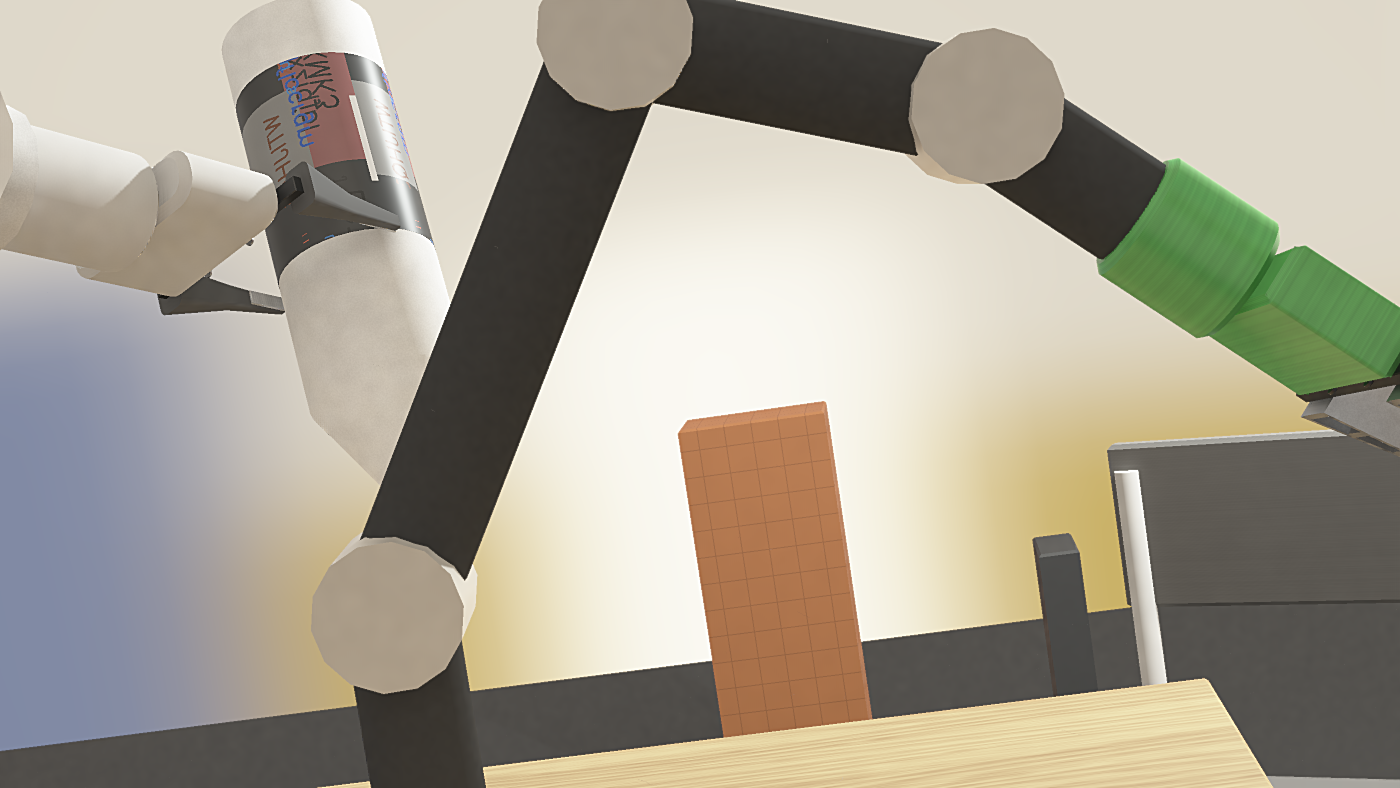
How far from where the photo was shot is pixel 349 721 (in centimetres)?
530.4

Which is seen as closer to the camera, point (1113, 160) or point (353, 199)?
point (1113, 160)

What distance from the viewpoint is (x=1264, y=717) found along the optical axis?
4168 millimetres

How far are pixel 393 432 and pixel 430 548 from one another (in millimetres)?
344

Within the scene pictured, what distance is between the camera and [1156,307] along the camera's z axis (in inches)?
30.70

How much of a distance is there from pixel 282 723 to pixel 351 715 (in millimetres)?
185

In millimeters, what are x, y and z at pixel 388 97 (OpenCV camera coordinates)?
(-176, -168, 1190)

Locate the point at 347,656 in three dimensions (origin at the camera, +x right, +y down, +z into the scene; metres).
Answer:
(-0.126, 0.094, 0.755)

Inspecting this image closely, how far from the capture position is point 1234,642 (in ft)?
15.660

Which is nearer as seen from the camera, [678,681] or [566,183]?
[566,183]

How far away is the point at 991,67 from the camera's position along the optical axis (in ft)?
2.461

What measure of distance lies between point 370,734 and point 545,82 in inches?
9.71

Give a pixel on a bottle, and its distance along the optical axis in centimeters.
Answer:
(330, 267), 111.8 centimeters

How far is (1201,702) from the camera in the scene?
1.060m

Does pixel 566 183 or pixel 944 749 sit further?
pixel 944 749

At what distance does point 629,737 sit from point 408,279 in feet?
12.189

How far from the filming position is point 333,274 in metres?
1.116

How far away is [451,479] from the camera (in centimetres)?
75.9
